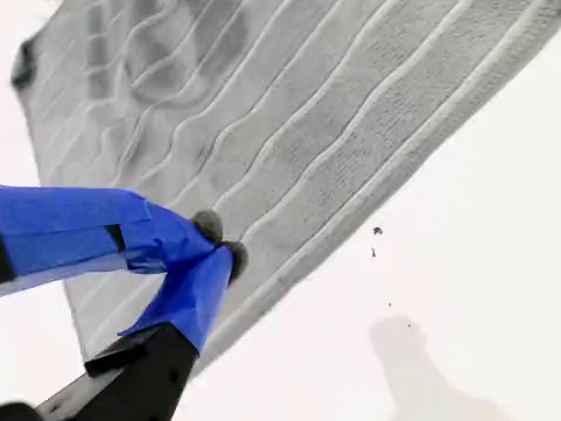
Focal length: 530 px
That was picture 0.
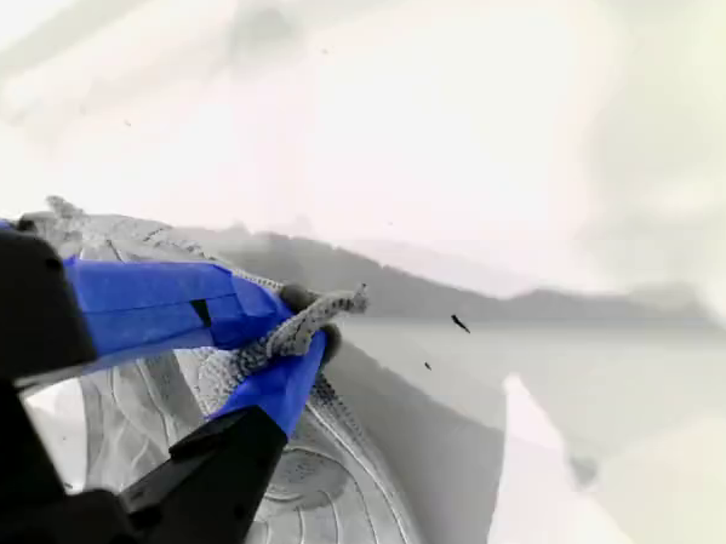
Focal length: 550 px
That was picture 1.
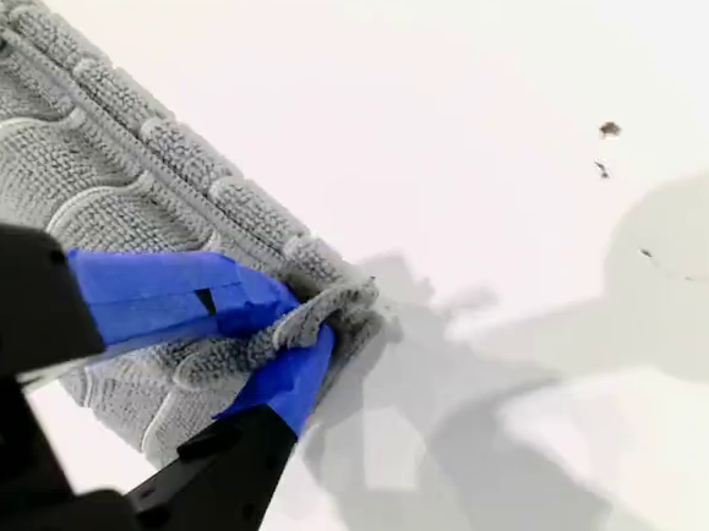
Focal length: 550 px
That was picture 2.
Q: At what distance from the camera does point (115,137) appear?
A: around 14.7 cm
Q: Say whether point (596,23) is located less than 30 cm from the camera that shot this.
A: yes
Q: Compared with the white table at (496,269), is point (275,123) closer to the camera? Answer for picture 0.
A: no
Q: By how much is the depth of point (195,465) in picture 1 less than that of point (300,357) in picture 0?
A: 14.5 cm
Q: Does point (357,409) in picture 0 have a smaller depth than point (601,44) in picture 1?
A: no
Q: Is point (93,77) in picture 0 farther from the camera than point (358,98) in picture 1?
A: yes
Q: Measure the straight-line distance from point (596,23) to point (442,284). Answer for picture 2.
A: around 7.5 cm
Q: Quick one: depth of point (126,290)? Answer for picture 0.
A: around 32.2 cm
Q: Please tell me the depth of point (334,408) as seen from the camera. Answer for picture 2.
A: around 19.0 cm
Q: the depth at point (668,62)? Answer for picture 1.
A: around 13.6 cm
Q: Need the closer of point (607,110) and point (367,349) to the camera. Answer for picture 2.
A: point (607,110)
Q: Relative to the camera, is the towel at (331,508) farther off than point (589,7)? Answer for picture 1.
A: yes
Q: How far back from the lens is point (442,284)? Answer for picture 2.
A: around 15.9 cm
